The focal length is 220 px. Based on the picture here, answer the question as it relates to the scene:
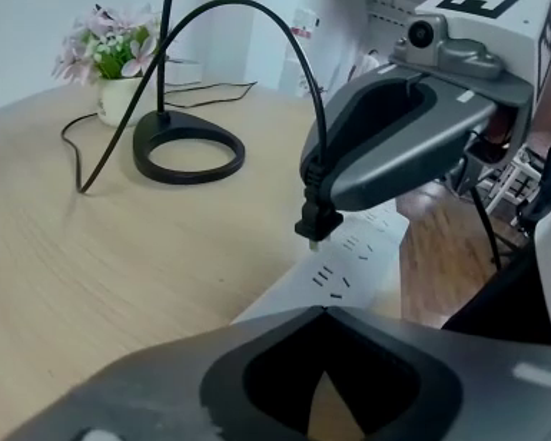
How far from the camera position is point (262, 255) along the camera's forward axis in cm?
18.4

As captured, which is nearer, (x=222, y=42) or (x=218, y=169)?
(x=218, y=169)

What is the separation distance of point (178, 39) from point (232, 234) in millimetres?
1063

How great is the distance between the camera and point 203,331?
133 millimetres

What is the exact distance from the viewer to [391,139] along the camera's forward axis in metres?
0.090

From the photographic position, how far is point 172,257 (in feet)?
0.557

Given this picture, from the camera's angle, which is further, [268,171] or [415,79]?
[268,171]

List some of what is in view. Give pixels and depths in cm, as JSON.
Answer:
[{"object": "white power strip", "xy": [357, 254], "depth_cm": 15.4}]

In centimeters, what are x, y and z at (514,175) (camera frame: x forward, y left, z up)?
(141.6, -248.2, 40.6)

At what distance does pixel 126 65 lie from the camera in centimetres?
23.7

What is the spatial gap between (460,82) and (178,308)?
223mm

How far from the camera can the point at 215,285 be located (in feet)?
0.519

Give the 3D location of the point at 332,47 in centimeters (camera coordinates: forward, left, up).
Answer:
(243.1, -73.8, 245.1)

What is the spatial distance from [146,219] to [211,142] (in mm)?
169

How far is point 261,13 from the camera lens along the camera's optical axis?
0.783 m

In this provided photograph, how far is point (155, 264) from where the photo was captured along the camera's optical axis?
6.39 inches

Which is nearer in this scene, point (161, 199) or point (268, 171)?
point (161, 199)

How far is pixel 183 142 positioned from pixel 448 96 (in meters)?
0.320
